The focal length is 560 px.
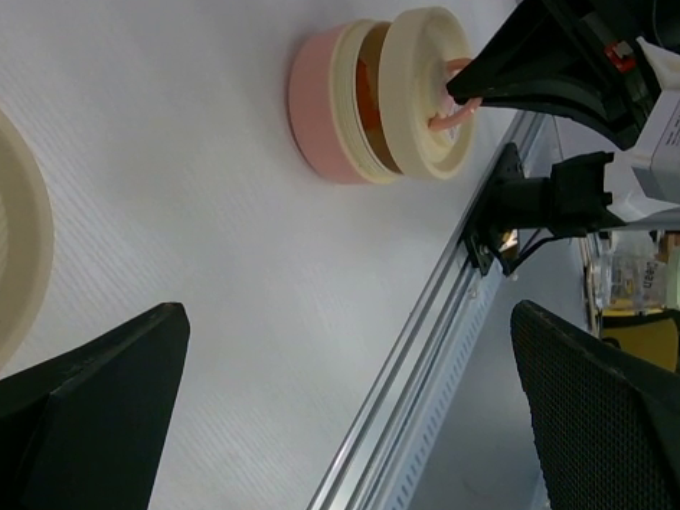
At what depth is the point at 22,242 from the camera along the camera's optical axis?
0.612ft

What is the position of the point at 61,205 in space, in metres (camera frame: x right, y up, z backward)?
(-0.130, 0.023, -0.260)

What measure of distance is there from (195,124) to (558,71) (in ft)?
0.681

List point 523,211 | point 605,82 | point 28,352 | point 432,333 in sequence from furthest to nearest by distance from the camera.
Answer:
point 523,211 > point 432,333 > point 605,82 > point 28,352

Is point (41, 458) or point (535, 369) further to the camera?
point (535, 369)

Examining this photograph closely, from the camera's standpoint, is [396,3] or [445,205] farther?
[445,205]

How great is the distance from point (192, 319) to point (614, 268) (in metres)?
1.105

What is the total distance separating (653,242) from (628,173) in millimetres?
652

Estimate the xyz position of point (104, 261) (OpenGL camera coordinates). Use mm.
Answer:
(-117, -3, -278)

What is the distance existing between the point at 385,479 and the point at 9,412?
460mm

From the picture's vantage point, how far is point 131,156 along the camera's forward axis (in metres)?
0.289

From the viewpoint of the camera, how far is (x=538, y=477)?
2.796 ft

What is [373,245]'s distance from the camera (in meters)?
0.481

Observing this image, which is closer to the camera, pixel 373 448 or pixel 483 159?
pixel 373 448

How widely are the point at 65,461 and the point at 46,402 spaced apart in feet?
0.038

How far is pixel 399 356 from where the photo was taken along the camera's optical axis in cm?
52.0

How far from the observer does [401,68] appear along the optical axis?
0.345 meters

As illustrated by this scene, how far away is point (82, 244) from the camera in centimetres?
26.9

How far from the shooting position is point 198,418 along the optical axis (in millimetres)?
328

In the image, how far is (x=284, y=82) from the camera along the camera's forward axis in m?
0.385

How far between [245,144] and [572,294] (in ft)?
2.787

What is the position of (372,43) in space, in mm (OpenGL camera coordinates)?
(21, 139, -368)

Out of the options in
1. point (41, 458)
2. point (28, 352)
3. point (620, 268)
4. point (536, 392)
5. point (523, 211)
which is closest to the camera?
point (41, 458)
